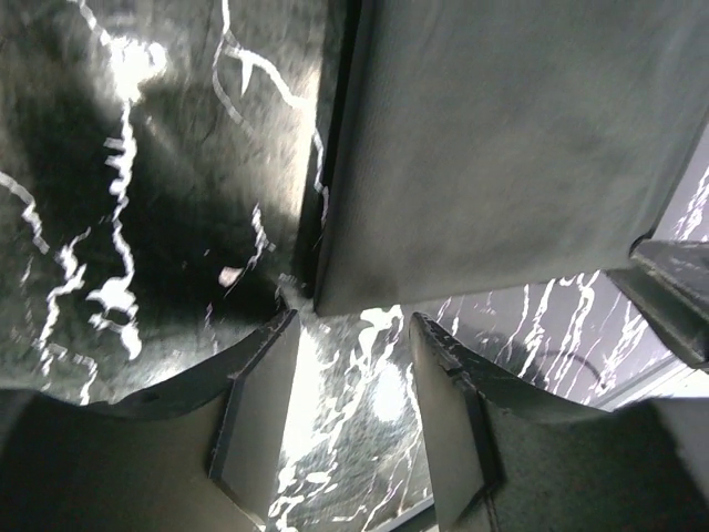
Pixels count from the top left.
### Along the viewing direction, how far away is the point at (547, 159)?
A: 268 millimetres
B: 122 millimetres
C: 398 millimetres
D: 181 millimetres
D

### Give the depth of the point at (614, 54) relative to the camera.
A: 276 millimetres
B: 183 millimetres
B

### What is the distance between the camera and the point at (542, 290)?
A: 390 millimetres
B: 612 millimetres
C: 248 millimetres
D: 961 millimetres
C

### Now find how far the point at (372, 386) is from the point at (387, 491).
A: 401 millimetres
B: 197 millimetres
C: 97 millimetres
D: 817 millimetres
C

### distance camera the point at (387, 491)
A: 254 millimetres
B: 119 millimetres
A

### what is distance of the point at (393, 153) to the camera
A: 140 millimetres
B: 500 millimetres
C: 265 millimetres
A

